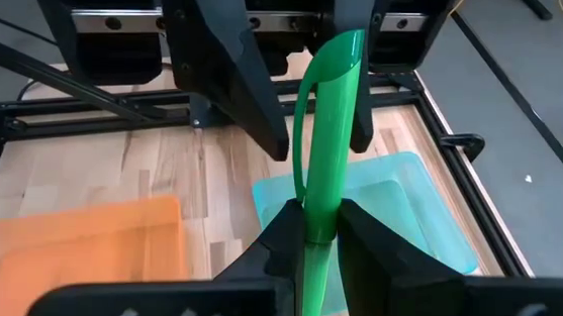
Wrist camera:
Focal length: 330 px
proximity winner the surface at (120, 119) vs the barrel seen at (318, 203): barrel seen at (318, 203)
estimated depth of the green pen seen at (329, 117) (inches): 3.8
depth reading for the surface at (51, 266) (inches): 17.1
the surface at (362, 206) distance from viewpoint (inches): 20.1
